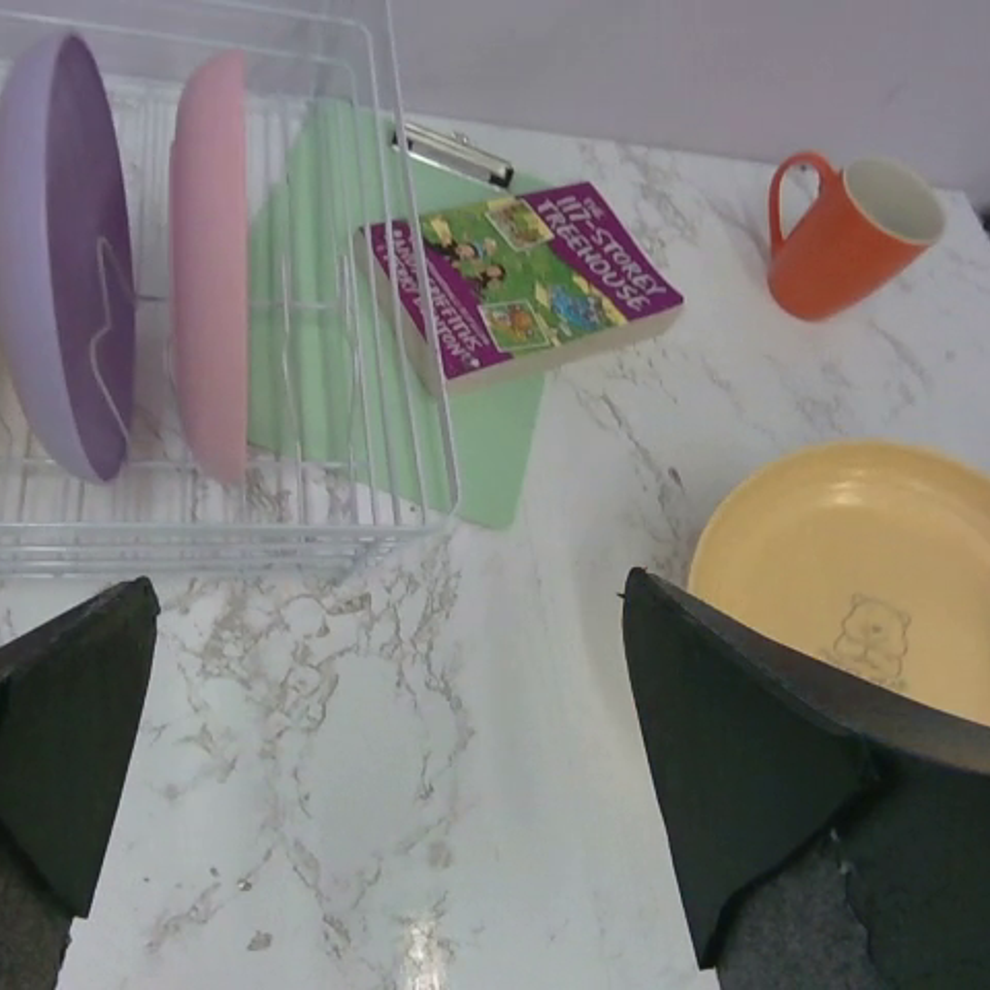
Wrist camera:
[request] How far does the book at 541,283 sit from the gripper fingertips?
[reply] 44.0 cm
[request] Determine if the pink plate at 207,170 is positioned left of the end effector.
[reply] yes
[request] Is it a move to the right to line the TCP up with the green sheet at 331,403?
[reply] no
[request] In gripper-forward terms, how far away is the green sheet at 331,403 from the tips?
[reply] 28.0 cm
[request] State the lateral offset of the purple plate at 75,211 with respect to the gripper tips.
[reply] 14.6 cm left
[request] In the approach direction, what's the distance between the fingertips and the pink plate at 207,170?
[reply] 19.9 cm
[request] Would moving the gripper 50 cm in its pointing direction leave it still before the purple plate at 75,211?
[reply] no
